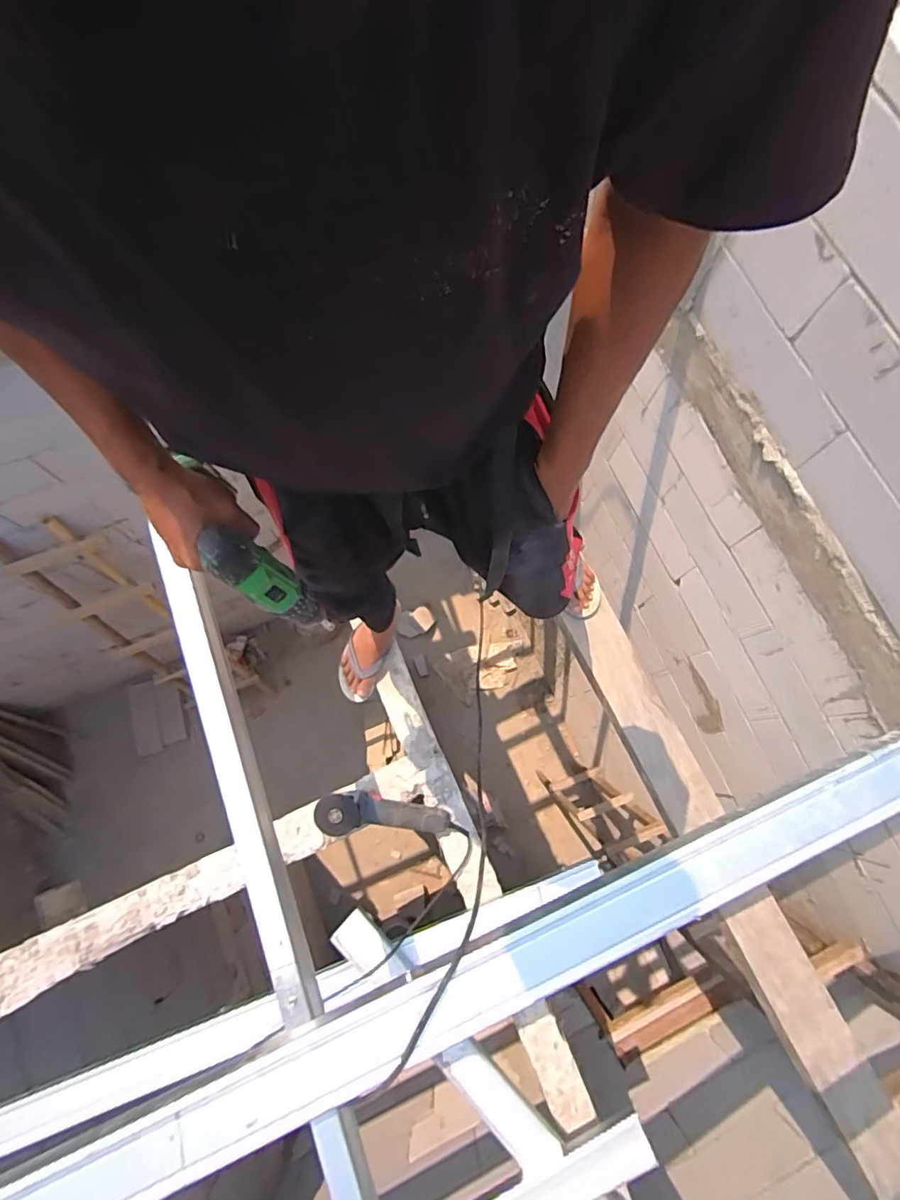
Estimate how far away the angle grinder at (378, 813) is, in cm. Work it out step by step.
Edge pixels: (313, 814), (449, 814)
Real size ≈ 30.5 cm
Size in pixels = 449 - 313 = 136 px
Focal length ≈ 530 px
Distance from the camera = focal length × real size / size in pixels = 530 × 30.5 / 136 = 118.9 cm
